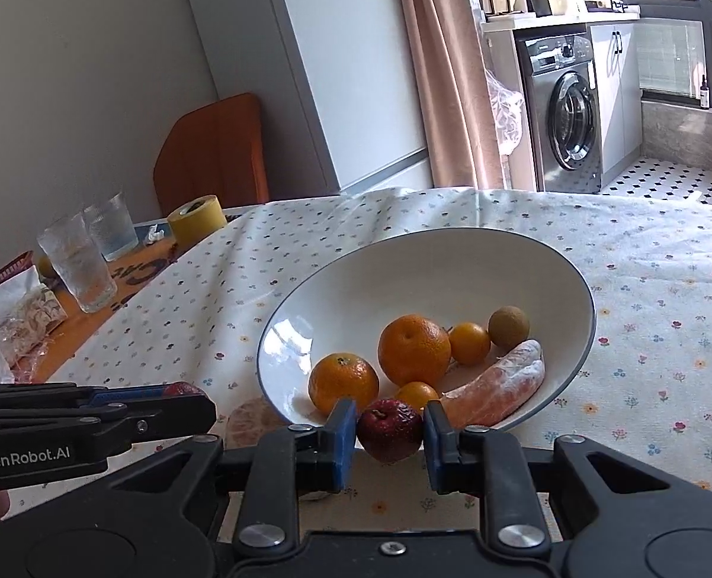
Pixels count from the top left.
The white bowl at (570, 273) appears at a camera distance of 25.3 cm.
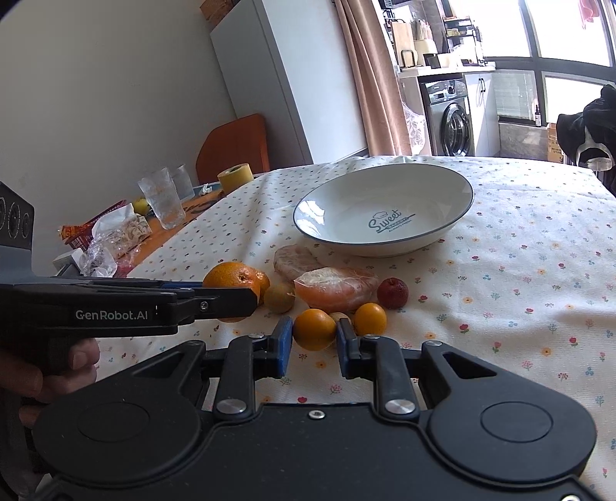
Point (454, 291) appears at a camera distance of 21.5 cm.
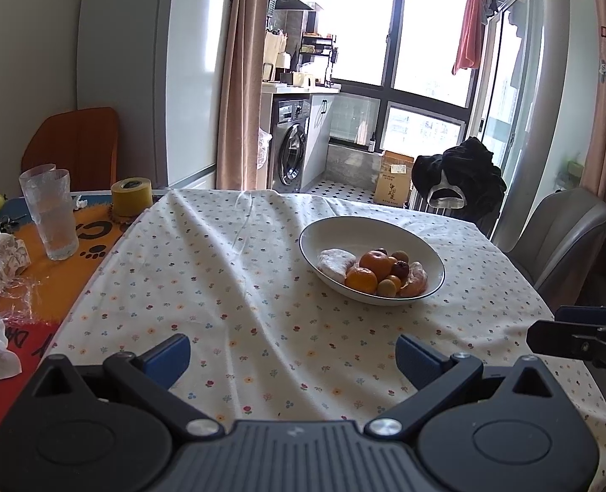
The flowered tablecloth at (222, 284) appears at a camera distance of 37.1 cm.
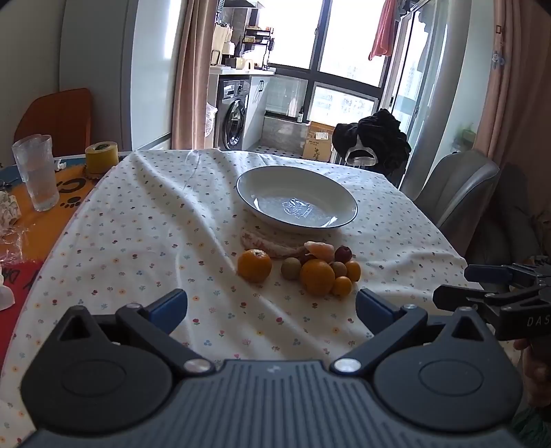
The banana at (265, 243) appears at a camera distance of 32.7 cm.
